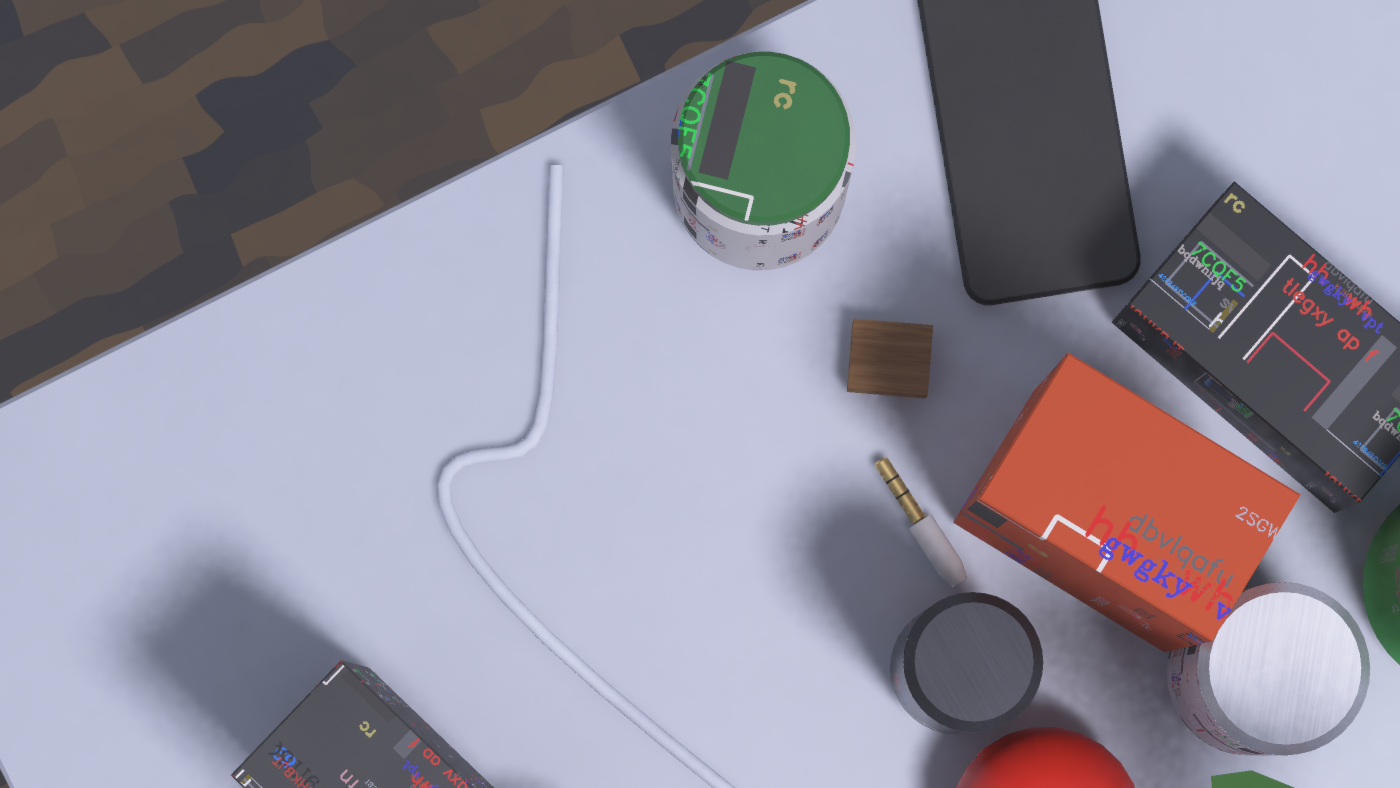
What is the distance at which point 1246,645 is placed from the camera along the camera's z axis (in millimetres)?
1707

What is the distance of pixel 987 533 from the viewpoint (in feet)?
5.85

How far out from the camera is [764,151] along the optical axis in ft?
5.56

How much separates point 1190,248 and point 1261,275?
0.098 feet

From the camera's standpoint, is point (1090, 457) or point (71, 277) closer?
point (1090, 457)

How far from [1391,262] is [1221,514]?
8.98 inches

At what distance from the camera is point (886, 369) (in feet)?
5.97

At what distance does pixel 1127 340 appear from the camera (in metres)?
1.84

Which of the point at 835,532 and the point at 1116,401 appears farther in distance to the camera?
the point at 835,532

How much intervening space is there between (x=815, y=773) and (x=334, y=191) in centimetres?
93.1

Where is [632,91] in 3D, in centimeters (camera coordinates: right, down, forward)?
(-2.8, -12.5, 184.8)

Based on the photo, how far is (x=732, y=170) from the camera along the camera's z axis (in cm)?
169.4

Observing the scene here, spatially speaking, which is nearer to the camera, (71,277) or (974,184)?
(974,184)

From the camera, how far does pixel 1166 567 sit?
5.432ft

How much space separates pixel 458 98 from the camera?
267.8 cm

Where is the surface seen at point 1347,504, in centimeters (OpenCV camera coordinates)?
(25.8, 4.4, 178.6)

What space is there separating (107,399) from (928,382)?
0.34m
